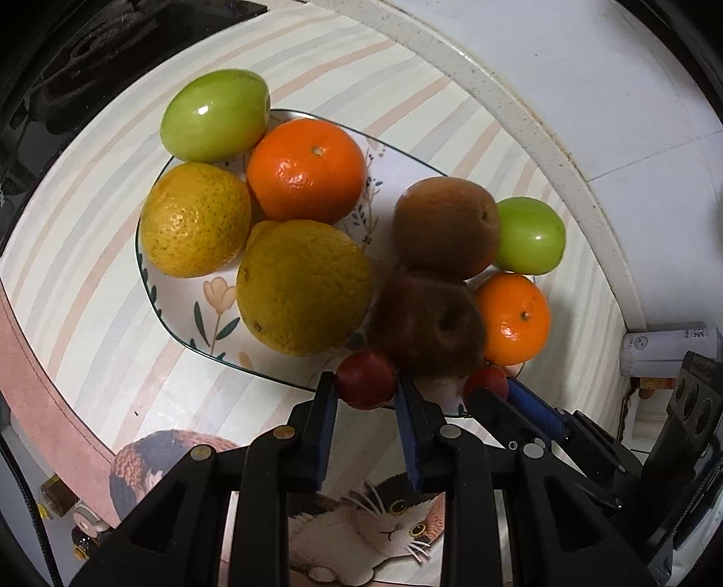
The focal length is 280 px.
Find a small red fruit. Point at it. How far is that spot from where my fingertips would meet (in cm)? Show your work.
Where the fingertips would meet: at (362, 378), depth ≈ 13.1 cm
Small red fruit: at (366, 382), depth ≈ 11.4 cm
Forward = object depth - fingertip depth = 11.4 - 13.1 = -1.7 cm
Right of the fingertips ≈ 0.2 cm
Down from the fingertips ≈ -0.3 cm
Straight-line distance = √(forward² + right² + down²) = √((-1.7)² + 0.2² + (-0.3)²) = 1.7 cm
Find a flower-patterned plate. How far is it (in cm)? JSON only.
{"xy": [213, 298], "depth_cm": 13.9}
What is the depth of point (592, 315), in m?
0.28
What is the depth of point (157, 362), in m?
0.13
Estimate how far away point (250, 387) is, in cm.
15.2
